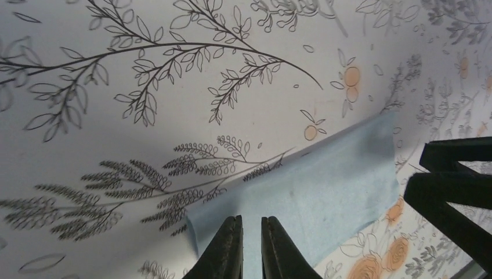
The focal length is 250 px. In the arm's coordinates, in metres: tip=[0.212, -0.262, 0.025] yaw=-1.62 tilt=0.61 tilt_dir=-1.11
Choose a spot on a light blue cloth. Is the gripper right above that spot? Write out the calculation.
Light blue cloth: at (328, 193)
Where the gripper would land: (228, 210)
Error right in the picture ≈ 0.062 m
Error up in the picture ≈ -0.005 m (measured in the arm's xy plane; from this camera angle, the point appears above the landing spot)
Picture right, in the arm's axes = (cos(yaw), sin(yaw)) = (cos(-1.62), sin(-1.62)) = (-0.049, -0.999)
Picture up, in the arm's axes = (-sin(yaw), cos(yaw)) = (0.999, -0.049)
Move = error right * picture right + error up * picture up = 0.062 * (-0.049, -0.999) + (-0.005) * (0.999, -0.049) = (-0.008, -0.062) m
Goal = tip + move = (0.212, -0.262) + (-0.008, -0.062) = (0.204, -0.324) m
Distance to move = sqrt((-0.008)^2 + (-0.062)^2) = 0.063 m
Lined up (within 0.02 m)? 0.063 >= 0.02, so no
